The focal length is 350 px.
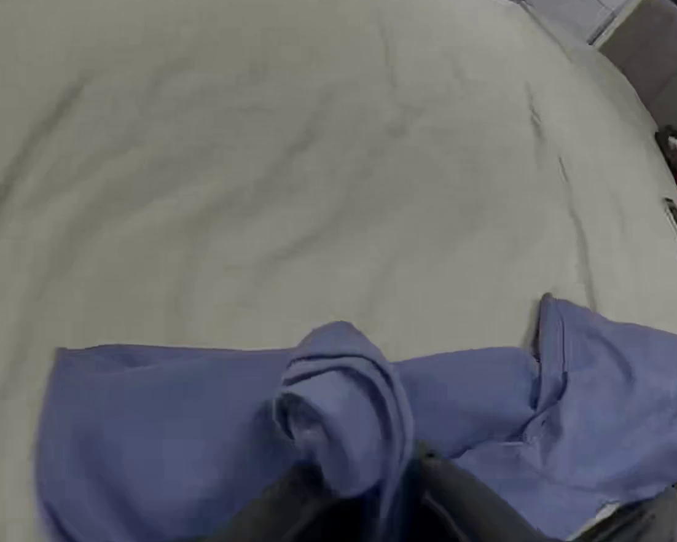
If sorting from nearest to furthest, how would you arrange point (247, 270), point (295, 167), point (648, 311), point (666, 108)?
point (247, 270)
point (295, 167)
point (648, 311)
point (666, 108)

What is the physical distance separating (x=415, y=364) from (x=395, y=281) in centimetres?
5.7

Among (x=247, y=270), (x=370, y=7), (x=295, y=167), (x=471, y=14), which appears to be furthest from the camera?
(x=471, y=14)

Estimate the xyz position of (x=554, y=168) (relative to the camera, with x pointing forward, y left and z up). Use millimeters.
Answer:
(332, -239, 119)

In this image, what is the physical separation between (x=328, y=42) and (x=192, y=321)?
0.302 meters

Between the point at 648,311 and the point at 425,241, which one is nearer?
the point at 425,241

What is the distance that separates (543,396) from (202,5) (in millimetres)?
476

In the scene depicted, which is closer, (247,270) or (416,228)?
(247,270)

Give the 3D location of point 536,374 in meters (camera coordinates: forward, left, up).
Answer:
(0.177, -0.115, -0.061)

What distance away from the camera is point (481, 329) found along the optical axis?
8.45 inches

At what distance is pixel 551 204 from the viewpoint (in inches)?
11.84

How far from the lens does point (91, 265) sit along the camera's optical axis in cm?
16.6

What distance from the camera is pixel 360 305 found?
199mm

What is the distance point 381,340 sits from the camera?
0.632 ft

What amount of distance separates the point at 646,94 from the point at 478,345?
3.658 ft

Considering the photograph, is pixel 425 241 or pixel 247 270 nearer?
pixel 247 270

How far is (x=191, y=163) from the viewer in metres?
0.210

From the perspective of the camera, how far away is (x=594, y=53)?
774mm

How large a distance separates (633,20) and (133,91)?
4.537ft

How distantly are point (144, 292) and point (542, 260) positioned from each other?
0.289m

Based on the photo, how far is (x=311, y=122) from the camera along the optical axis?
252 mm

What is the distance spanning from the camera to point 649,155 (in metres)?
0.517

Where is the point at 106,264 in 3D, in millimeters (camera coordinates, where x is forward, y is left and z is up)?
(169, 129, 5)
